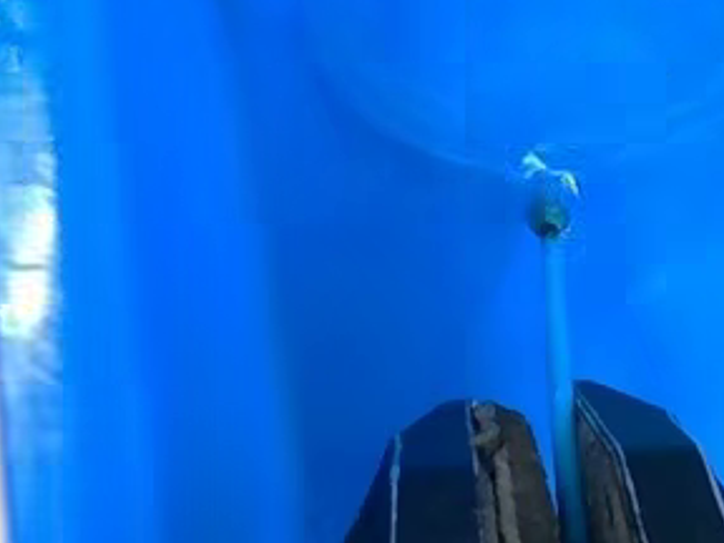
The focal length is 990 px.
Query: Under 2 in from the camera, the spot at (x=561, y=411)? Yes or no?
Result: No
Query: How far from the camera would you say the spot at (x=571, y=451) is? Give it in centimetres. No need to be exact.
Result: Roughly 8 cm.
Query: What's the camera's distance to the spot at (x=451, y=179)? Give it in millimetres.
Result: About 144 mm from the camera.
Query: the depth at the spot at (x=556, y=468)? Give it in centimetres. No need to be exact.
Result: Around 8 cm.
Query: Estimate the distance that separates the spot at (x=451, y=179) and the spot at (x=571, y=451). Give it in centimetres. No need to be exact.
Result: They're about 7 cm apart.
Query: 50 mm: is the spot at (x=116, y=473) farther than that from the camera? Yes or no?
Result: Yes
